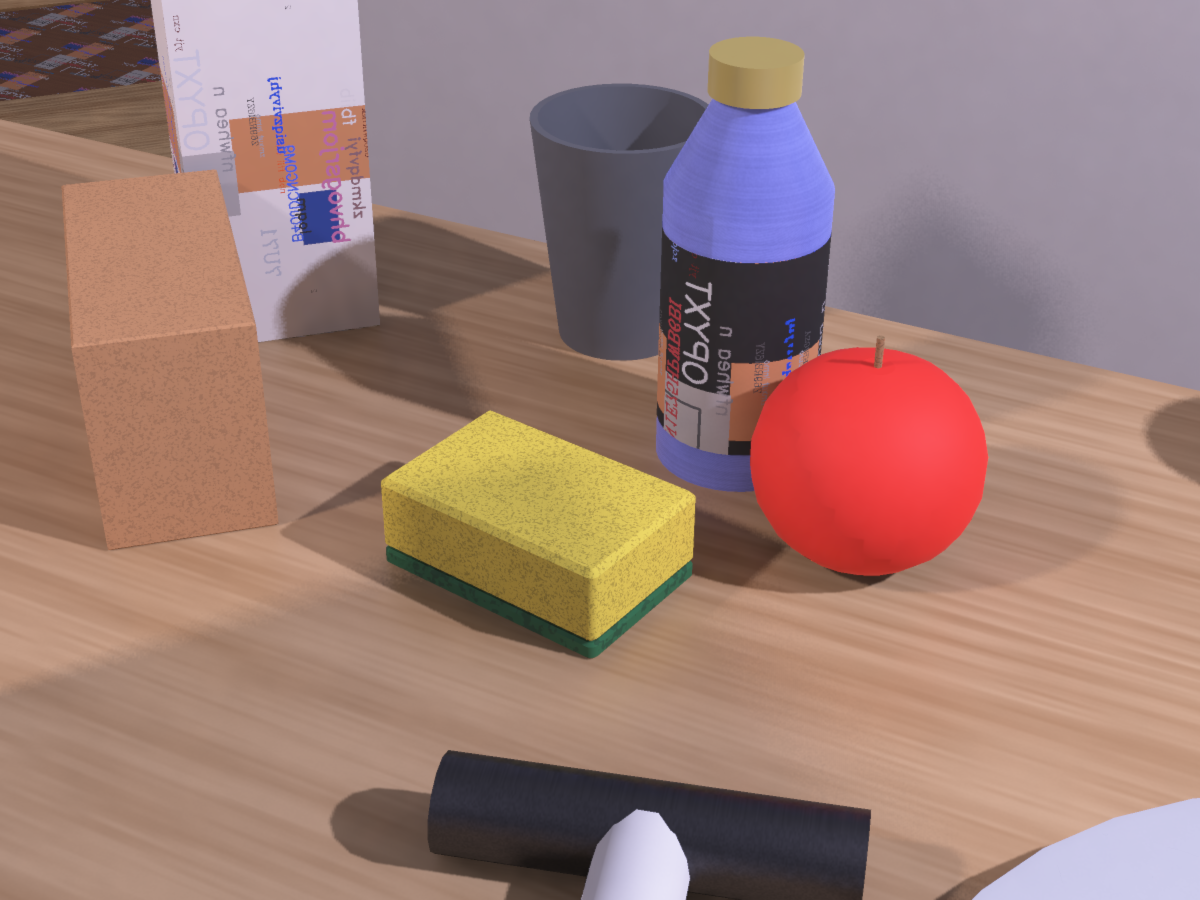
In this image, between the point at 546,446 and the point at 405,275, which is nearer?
the point at 546,446

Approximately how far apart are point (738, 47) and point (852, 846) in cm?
25.7

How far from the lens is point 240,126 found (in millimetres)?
632

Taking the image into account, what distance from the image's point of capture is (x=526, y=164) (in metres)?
1.110

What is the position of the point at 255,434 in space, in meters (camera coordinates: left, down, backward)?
(0.112, -0.005, -0.554)

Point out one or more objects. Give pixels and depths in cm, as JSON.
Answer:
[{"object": "cup", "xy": [608, 208], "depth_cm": 62.8}, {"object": "box", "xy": [166, 359], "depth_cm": 53.1}]

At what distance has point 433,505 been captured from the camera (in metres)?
0.529

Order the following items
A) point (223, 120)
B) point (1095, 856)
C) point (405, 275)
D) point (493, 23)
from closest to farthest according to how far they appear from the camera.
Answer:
point (1095, 856) → point (223, 120) → point (405, 275) → point (493, 23)

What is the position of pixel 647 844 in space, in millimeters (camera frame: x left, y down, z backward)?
(-12, 96, -417)

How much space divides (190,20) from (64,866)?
30.7cm

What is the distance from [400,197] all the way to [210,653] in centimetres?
69.4

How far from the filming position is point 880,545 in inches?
20.50

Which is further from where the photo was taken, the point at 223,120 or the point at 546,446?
the point at 223,120

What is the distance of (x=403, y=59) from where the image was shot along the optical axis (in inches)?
43.85

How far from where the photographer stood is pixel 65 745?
483 millimetres

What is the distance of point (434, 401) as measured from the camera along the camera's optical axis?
64.4cm

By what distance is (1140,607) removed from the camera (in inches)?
21.26

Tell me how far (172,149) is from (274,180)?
0.210 feet
